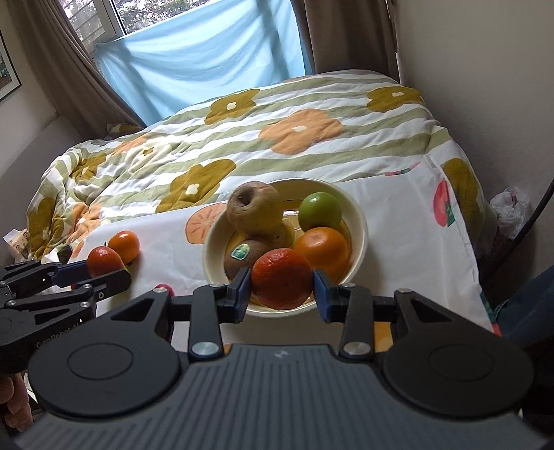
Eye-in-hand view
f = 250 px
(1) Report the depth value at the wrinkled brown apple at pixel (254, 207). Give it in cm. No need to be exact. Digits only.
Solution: 31
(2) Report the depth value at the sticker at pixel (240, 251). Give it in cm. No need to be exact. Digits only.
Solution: 29
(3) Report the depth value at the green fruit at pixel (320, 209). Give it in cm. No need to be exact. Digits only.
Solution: 30
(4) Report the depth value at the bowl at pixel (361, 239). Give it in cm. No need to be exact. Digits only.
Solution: 28
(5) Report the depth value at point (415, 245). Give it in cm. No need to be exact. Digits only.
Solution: 28
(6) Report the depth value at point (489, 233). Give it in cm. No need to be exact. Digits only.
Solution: 54
